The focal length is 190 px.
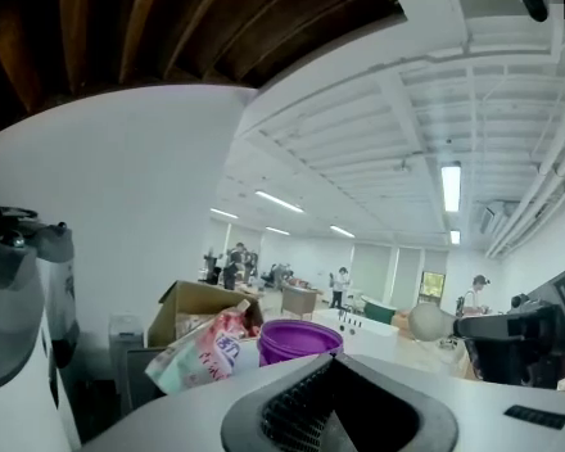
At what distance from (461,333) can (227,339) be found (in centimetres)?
44.7

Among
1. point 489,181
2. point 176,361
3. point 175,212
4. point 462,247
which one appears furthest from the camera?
point 462,247

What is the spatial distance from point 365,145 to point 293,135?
861mm

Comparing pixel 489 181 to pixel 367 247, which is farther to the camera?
pixel 367 247

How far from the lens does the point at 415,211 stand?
313.7 centimetres

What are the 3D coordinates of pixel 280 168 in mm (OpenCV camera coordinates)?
(-46, -900, 3100)

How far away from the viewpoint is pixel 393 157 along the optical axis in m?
2.041

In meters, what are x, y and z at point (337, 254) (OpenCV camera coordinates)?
(1.384, 0.731, 4.799)

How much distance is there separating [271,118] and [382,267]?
4170 millimetres

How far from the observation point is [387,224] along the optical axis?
4344 millimetres

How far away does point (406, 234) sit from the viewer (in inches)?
163.09

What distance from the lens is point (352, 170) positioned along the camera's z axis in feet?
8.691

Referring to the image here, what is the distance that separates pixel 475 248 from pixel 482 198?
2.146 m

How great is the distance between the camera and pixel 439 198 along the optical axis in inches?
86.56

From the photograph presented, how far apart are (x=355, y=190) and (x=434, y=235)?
249.4cm

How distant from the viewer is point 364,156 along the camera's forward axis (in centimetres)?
225.8

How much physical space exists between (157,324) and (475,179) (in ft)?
10.845

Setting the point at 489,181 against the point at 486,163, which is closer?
the point at 486,163

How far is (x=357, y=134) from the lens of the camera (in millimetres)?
1944

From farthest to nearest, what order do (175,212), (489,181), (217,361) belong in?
(489,181), (175,212), (217,361)

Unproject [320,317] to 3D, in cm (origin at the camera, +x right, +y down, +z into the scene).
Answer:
(60.5, 157.2, 303.8)

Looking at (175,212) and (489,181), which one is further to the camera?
(489,181)

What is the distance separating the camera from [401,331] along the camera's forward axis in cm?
335.8
